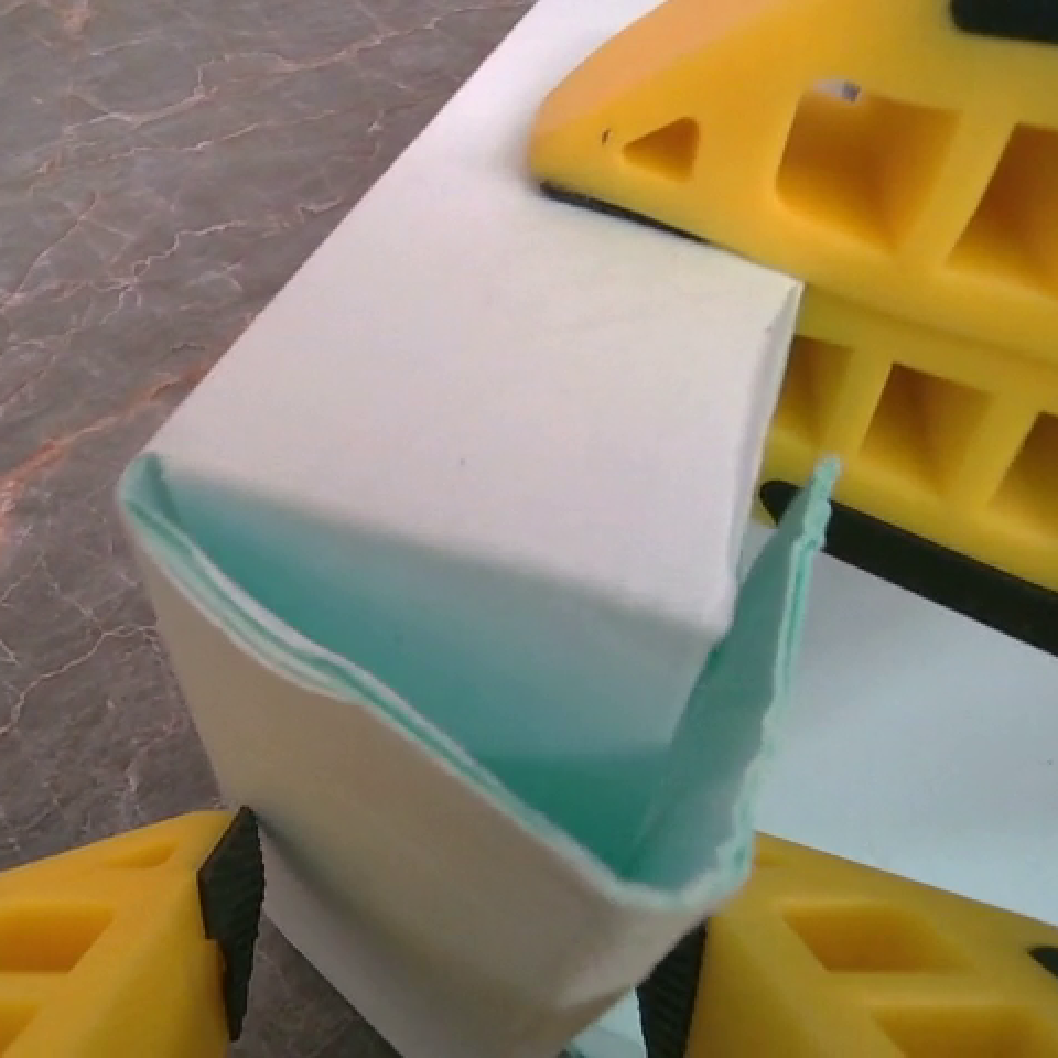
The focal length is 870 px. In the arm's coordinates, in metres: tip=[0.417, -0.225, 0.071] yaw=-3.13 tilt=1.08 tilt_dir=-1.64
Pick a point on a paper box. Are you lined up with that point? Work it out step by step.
Paper box: at (488, 441)
Where the gripper would land if lowered vertically: (443, 851)
Error right in the image ≈ -0.006 m, after correcting for the viewing angle (in raw pixels, the point is right of the landing spot)
Error up in the image ≈ 0.011 m
Image right, in the arm's axes = (cos(yaw), sin(yaw)) = (cos(-3.13), sin(-3.13)) = (-1.000, -0.012)
Image up, in the arm's axes = (-sin(yaw), cos(yaw)) = (0.012, -1.000)
Move = error right × image right + error up × image up = -0.006 × (-1.000, -0.012) + 0.011 × (0.012, -1.000) = (0.006, -0.011) m
Goal = tip + move = (0.417, -0.225) + (0.006, -0.011) = (0.423, -0.236) m
Distance to move = √(0.006² + (-0.011)²) = 0.013 m
Lined up (within 0.02 m)? 0.013 < 0.02, so yes
